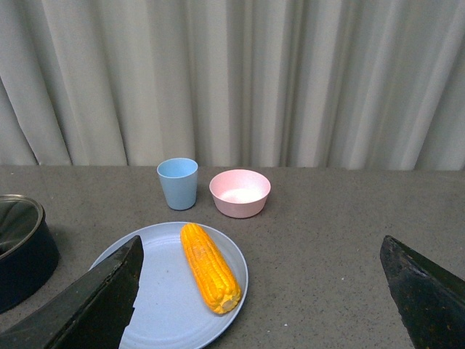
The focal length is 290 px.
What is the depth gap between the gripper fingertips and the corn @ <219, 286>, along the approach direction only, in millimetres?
About 167 millimetres
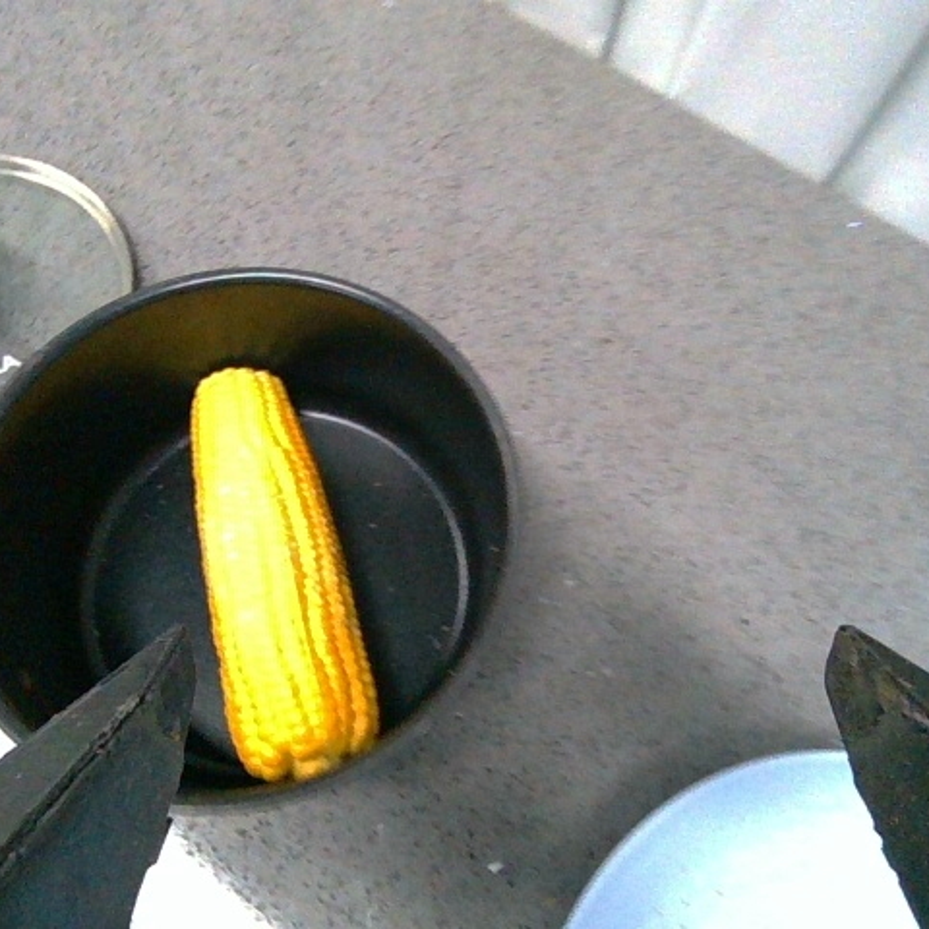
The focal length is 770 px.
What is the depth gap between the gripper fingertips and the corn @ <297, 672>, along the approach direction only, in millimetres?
About 101 millimetres
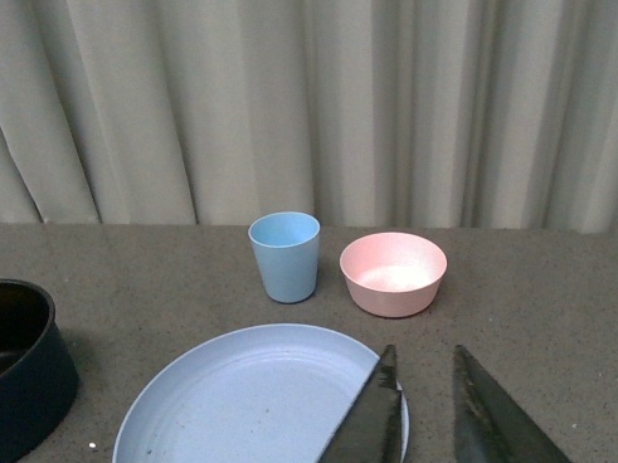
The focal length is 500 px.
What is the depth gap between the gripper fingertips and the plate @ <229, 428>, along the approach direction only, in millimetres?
About 208 millimetres
